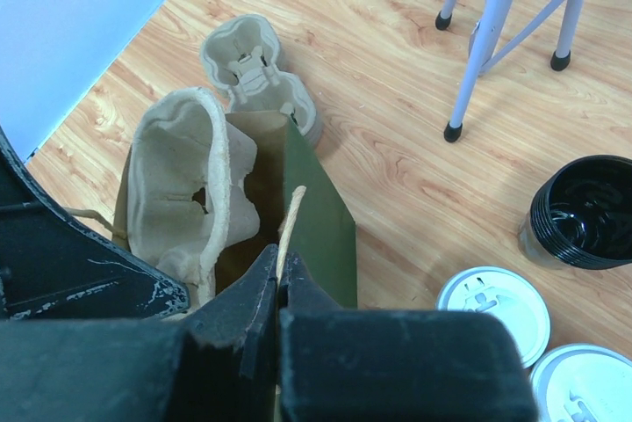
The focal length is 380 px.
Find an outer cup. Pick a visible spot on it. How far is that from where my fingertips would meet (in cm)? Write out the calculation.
Where the fingertips would meet: pixel (282, 254), depth ≈ 14.9 cm
Outer cup: pixel (597, 226), depth ≈ 35.7 cm
Forward = object depth - fingertip depth = 35.7 - 14.9 = 20.8 cm
Right of the fingertips ≈ 29.3 cm
Down from the fingertips ≈ -0.1 cm
Distance = √(forward² + right² + down²) = √(20.8² + 29.3² + (-0.1)²) = 35.9 cm
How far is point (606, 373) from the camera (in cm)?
28.7
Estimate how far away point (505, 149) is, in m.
0.452
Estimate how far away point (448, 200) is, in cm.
45.2
